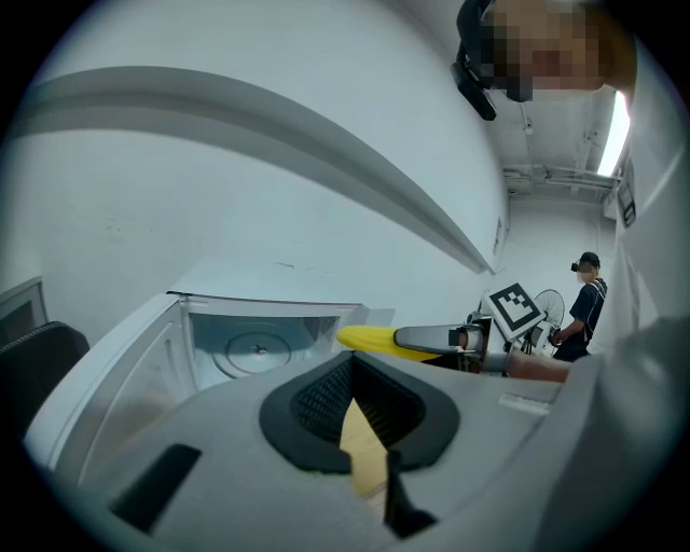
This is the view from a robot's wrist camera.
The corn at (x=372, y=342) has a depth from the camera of 0.22 m.
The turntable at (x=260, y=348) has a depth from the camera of 0.40 m.
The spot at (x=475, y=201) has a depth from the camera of 1.15 m.
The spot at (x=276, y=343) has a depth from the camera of 0.45 m.
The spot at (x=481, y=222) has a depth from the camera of 1.32 m.
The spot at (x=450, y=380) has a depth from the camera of 0.06 m.
